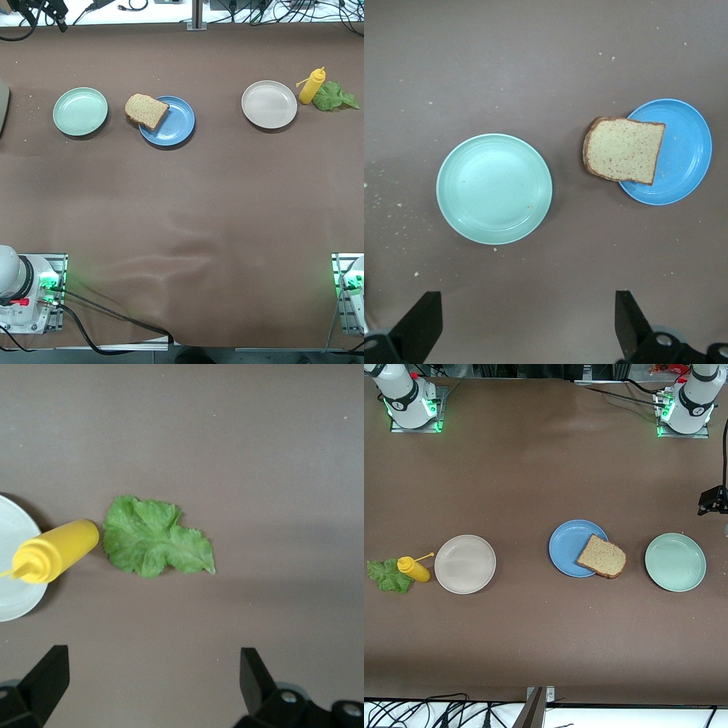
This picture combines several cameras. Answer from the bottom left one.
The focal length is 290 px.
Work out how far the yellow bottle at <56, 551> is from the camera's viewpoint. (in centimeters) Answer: 29 cm
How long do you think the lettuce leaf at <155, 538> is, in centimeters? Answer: 15 cm
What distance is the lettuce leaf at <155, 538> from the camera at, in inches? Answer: 16 in
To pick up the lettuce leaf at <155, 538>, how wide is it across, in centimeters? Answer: 10 cm
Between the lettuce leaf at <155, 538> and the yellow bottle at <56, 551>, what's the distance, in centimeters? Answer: 15 cm
